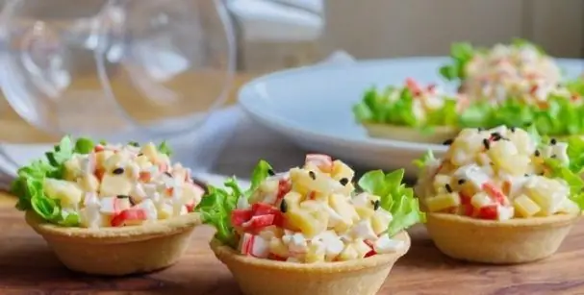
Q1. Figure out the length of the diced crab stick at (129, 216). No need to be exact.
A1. 12mm

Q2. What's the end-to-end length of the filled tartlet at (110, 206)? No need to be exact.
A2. 65mm

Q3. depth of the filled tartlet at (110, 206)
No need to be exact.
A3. 556mm

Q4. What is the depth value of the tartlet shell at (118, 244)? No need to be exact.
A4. 557mm

